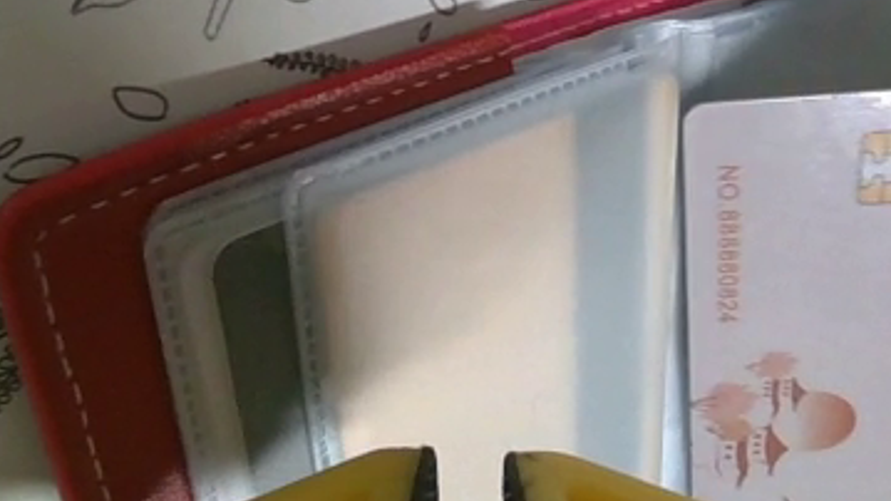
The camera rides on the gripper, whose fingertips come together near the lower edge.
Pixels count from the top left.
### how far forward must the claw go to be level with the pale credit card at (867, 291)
Around 0.04 metres forward.

